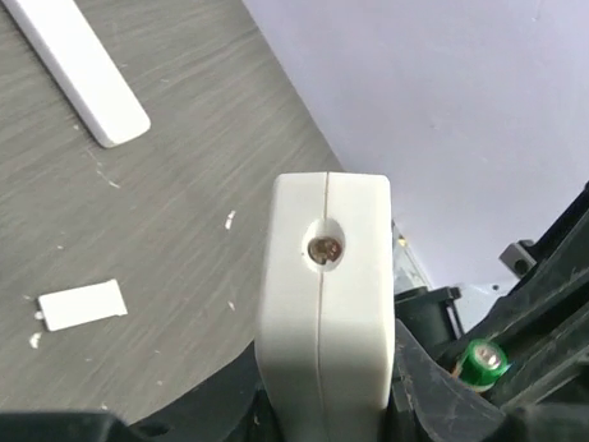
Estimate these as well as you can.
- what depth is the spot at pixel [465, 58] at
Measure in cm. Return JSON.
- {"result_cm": 70.5}
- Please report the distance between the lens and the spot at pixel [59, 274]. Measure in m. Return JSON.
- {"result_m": 0.383}
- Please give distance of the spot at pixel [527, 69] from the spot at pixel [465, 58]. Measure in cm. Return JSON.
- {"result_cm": 7.9}
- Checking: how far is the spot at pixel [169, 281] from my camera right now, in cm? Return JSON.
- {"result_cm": 45.7}
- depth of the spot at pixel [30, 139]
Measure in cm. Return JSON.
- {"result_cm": 40.6}
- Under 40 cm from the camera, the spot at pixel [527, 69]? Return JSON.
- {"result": false}
